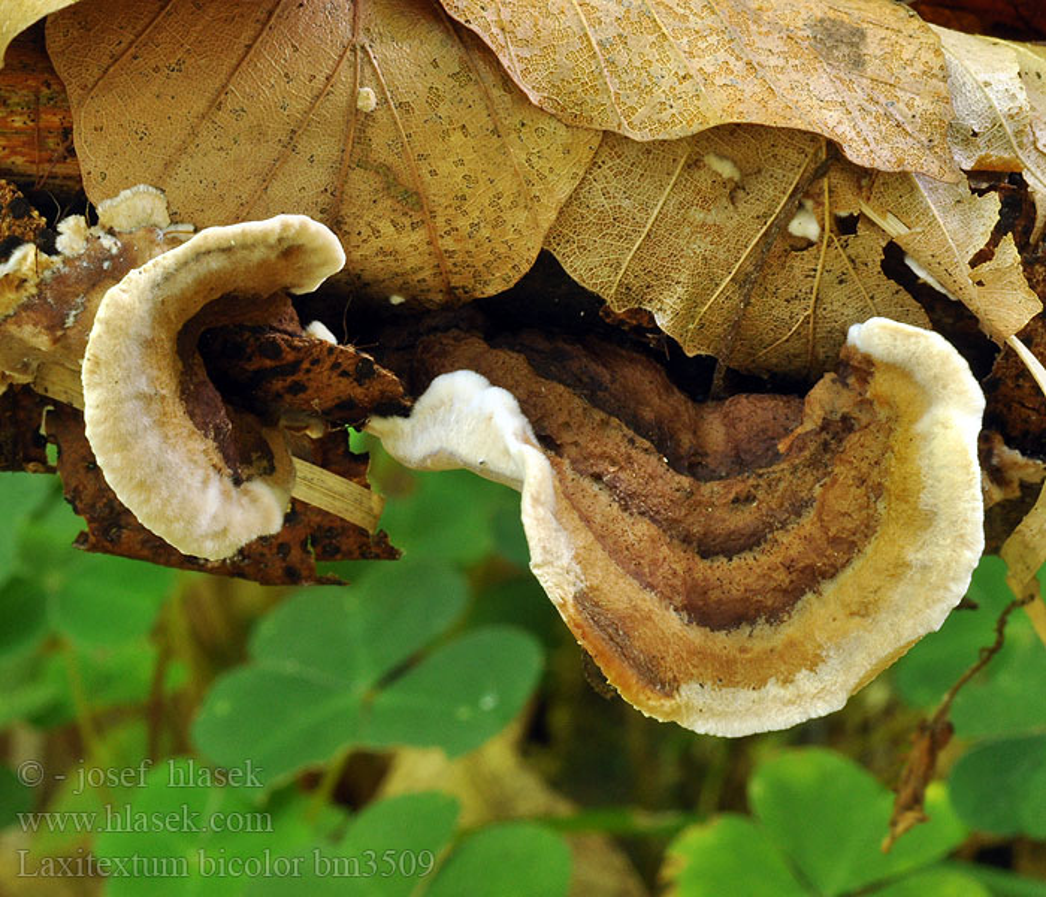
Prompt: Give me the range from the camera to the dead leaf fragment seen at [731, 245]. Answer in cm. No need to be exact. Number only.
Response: 12

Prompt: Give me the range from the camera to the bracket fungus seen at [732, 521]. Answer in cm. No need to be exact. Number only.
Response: 12

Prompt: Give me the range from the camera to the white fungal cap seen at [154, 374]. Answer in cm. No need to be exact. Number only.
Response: 11

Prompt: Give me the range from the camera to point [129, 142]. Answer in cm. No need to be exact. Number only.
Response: 12

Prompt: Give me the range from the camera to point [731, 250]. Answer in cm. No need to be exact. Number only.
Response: 12

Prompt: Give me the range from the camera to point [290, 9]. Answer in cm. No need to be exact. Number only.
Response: 11

